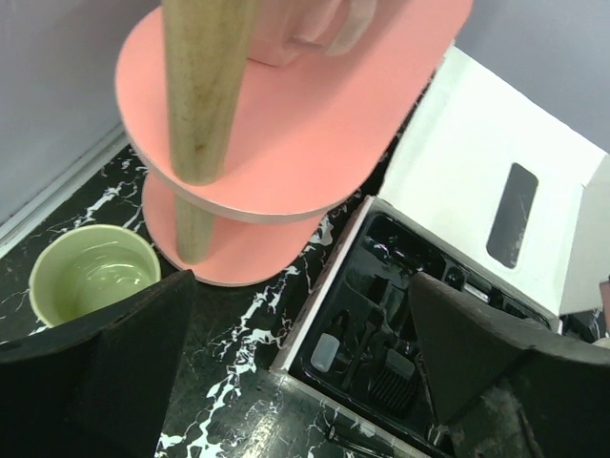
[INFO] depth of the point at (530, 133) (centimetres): 51.2
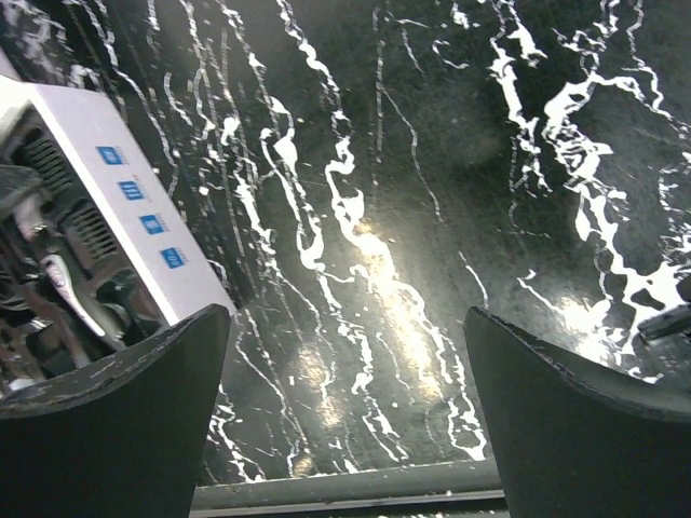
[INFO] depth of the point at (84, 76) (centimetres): 34.0
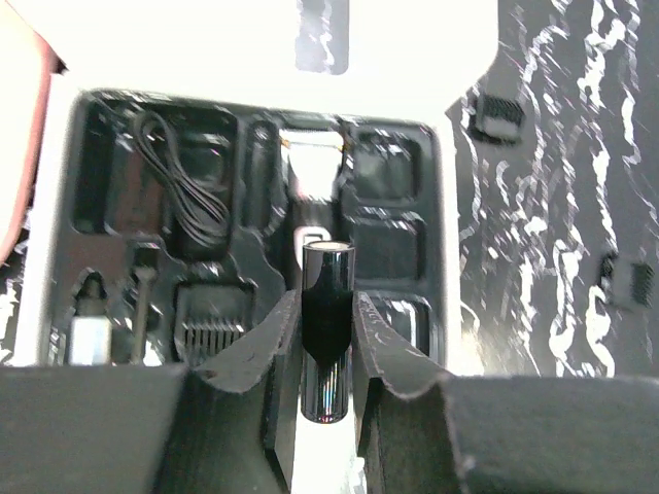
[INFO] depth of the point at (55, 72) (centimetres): 30.1
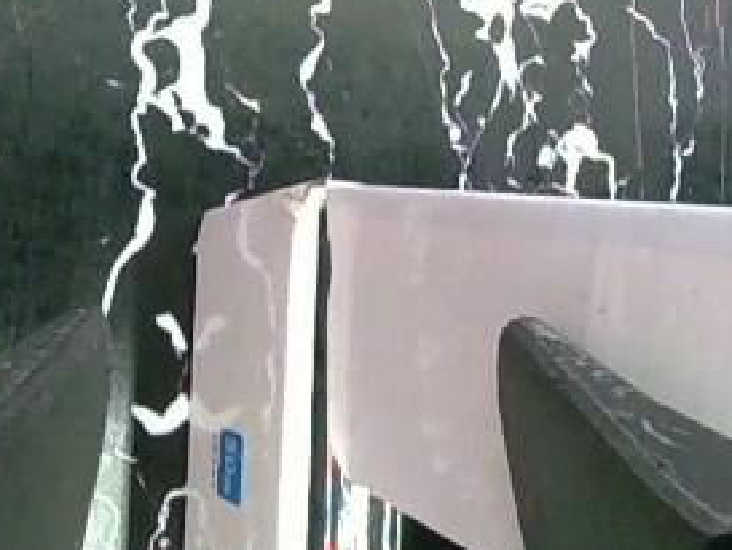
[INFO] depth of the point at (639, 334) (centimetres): 14.4
